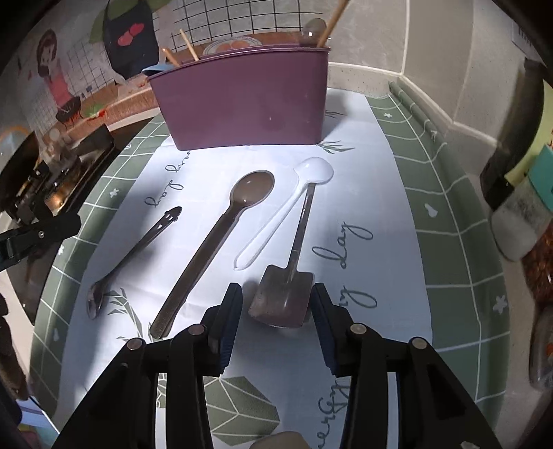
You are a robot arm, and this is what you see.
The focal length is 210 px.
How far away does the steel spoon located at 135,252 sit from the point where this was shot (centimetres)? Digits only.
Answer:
15.7
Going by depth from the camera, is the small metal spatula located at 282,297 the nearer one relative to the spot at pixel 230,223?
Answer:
yep
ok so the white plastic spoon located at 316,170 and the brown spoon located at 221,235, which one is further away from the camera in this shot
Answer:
white plastic spoon
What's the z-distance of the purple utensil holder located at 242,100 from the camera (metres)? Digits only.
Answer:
0.173
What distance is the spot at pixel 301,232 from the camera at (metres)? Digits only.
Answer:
0.153
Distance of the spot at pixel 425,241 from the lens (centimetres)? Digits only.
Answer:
13.8
